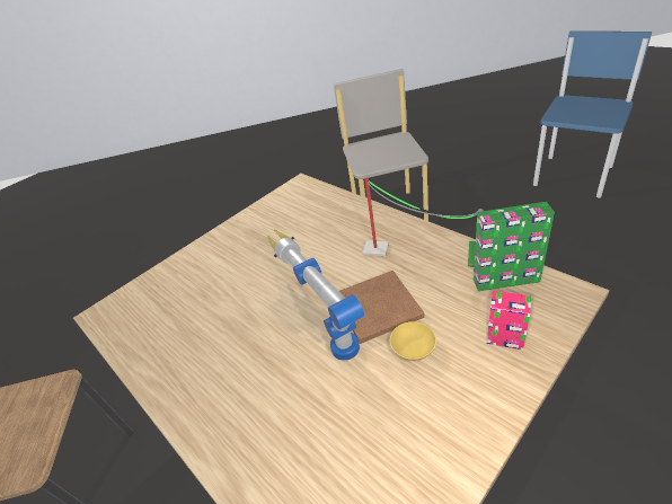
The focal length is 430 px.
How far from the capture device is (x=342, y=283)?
1523 mm

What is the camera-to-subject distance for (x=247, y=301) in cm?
153.2

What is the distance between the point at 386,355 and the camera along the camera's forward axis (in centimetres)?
126.4

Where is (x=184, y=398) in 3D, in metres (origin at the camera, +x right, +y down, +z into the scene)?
(-0.443, 0.428, 1.268)

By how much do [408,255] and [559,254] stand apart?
3.994 ft

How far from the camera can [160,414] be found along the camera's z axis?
124.1 centimetres

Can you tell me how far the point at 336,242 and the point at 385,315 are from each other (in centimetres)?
44.8

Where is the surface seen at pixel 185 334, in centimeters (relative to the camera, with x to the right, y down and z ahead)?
(-50.7, 27.7, 146.1)

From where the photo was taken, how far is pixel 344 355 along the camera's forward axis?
1.256 m

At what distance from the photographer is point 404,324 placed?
4.255 feet

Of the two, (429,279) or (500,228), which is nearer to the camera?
(500,228)

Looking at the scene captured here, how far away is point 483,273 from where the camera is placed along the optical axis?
1.340 metres

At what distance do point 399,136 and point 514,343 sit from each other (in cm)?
178.1

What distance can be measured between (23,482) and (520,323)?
1551mm

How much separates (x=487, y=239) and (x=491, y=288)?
0.211m

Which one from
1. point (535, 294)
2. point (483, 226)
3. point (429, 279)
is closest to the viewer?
point (483, 226)

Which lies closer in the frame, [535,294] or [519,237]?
[519,237]

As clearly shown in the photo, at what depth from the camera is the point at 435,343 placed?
122.6 cm

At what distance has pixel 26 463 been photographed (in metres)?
1.386

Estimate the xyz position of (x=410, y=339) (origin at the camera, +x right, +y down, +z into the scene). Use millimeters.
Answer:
(226, 264, 1287)

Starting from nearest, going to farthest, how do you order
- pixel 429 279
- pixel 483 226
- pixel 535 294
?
pixel 483 226
pixel 535 294
pixel 429 279

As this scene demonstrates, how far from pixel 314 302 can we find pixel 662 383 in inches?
57.02
